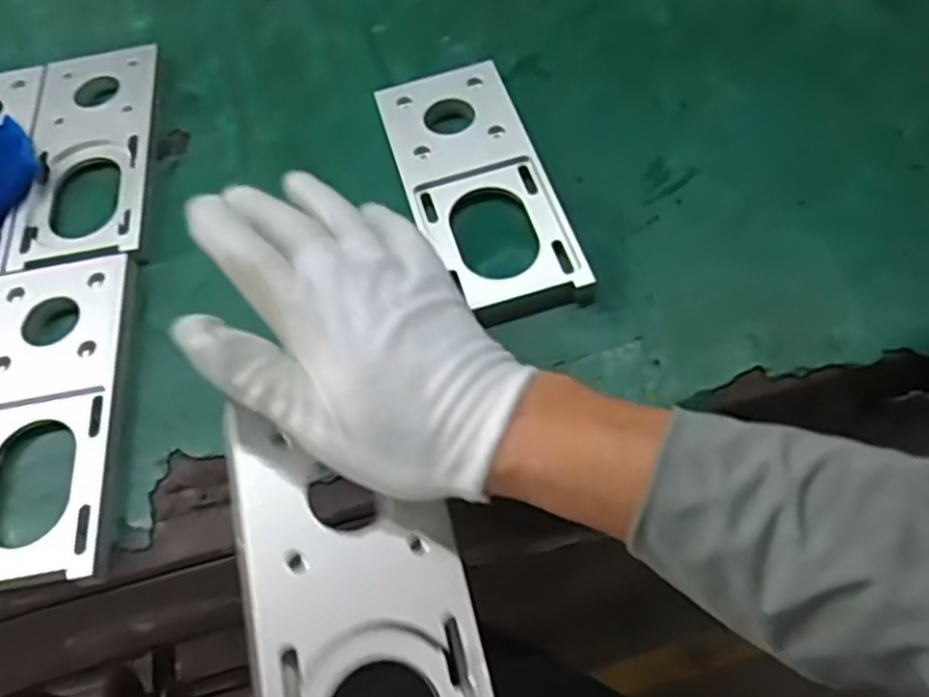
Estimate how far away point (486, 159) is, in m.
0.46
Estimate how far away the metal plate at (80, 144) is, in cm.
51.6
